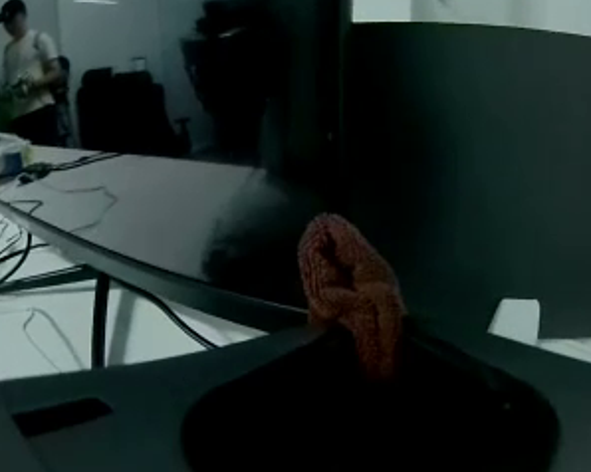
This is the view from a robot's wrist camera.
From where this photo was taken, how far away is the cloth located at (348, 284)? Reply in plain English. It's about 10.5 cm away.
Point (528, 284) vs point (590, 137): is the first one nearer the camera? no
What's the spatial distance between the cloth located at (348, 284) and point (391, 344)? Reply in plain English. It's about 2.5 cm.
